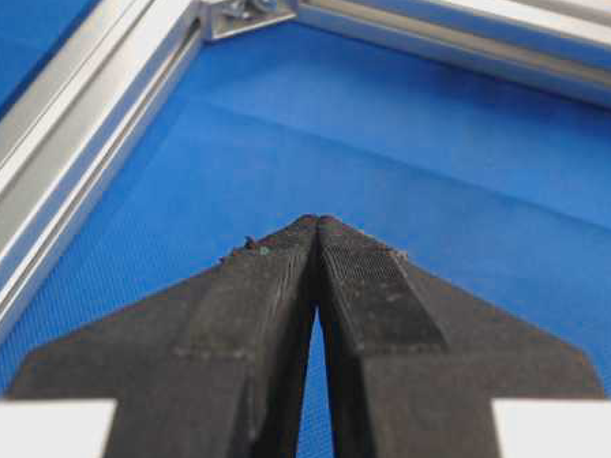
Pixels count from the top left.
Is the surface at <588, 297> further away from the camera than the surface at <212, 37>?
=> No
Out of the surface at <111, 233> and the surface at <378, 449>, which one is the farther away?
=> surface at <111, 233>
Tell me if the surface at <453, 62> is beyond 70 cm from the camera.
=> No
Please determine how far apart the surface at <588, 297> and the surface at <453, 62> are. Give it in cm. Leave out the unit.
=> 10.7
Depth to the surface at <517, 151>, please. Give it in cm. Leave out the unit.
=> 29.9
